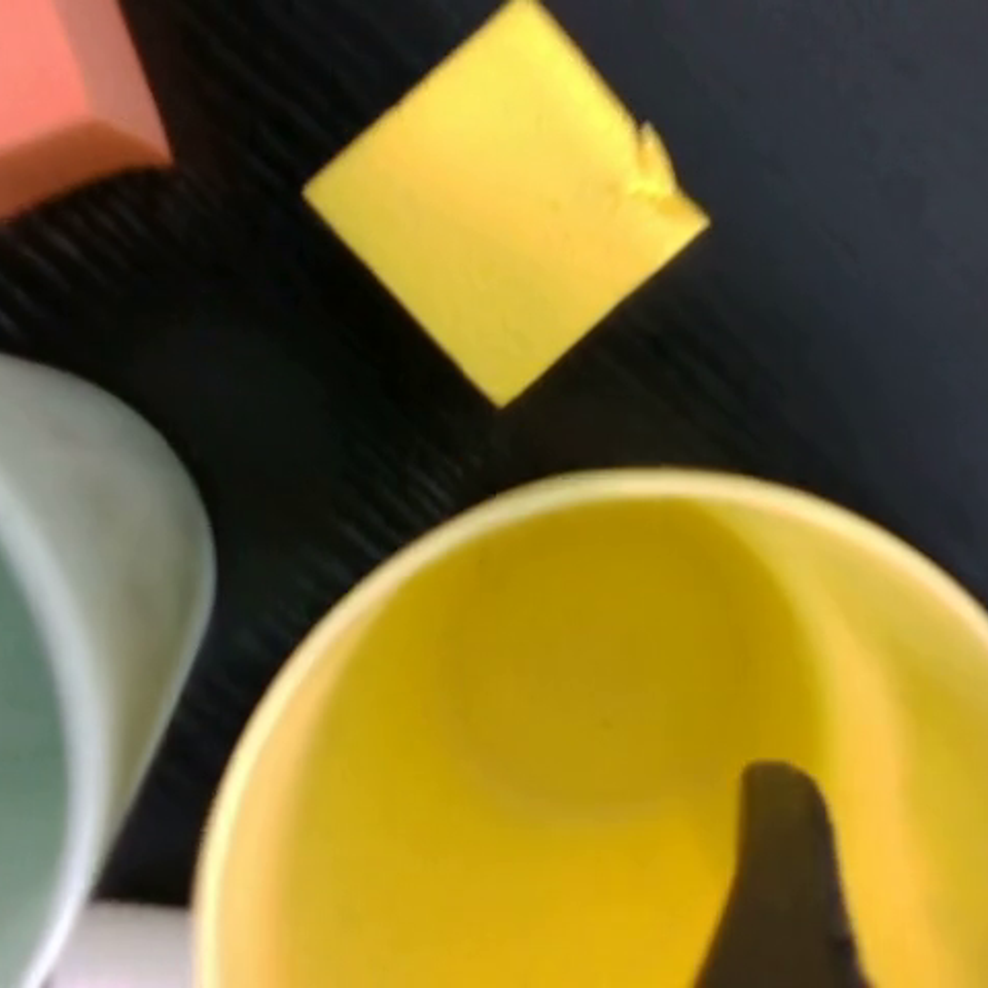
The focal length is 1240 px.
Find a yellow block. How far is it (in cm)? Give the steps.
Location: (509, 200)
Endpoints: (413, 91), (610, 309)
Apparent size = sqrt((610 - 413)^2 + (309 - 91)^2) = 294 px
True size ≈ 4.2 cm
Distance from the camera = focal length * true size / apparent size = 1240 * 4.2 / 294 = 17.7 cm
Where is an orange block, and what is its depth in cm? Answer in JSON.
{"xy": [44, 97], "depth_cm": 14.6}
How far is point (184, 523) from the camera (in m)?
0.182
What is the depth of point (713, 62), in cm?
18.7
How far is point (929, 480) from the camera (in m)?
0.199
